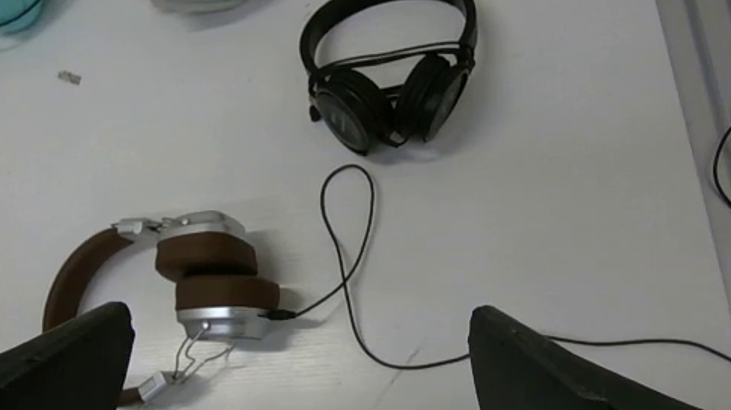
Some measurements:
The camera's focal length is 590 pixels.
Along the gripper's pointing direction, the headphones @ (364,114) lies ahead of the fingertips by 282 mm.
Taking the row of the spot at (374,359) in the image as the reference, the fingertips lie above it.
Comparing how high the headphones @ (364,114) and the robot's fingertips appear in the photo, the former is higher.
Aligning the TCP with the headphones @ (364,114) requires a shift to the right.
